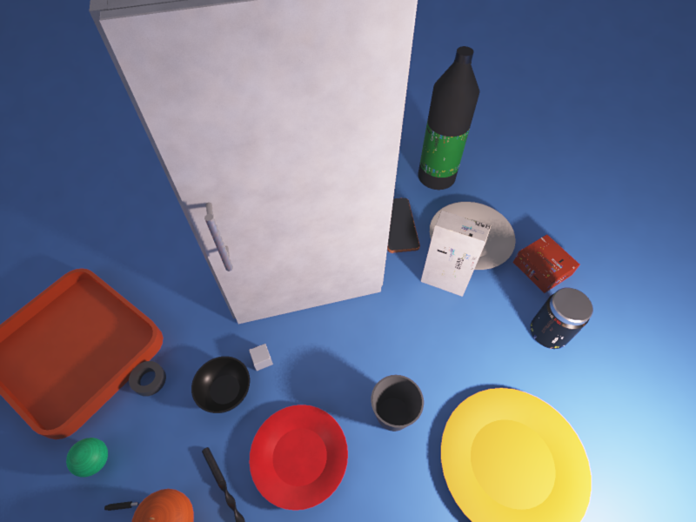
Q: Estimate depth: the bowl at [220, 384]. Answer in cm. Tell me briefly.
A: Roughly 78.2 centimetres from the viewpoint.
Q: If I'm looking through this camera, how far away is the bottle at [449, 122] in cm? Tell me briefly.
A: The bottle at [449, 122] sits about 88.0 centimetres away.
Q: Camera distance of the plate at [514, 460] in cm? Tell me briefly.
A: 71.5 centimetres from the camera.
Q: When you look at this picture and think about how far things are from the camera, which would you say is nearer, the point at [447, 18] or the point at [3, 324]? Tell me briefly.
A: The point at [3, 324] is in front.
Q: depth from camera for the point at [17, 364]
Answer in cm. Tell me briefly.
A: It's roughly 80.4 centimetres from the lens.
Q: Depth of the point at [418, 140] from the viewer in cm? Tell me briefly.
A: 112.9 centimetres or so.
Q: Is the point at [451, 432] further back in the scene than the point at [213, 137]? Yes or no?
A: Yes
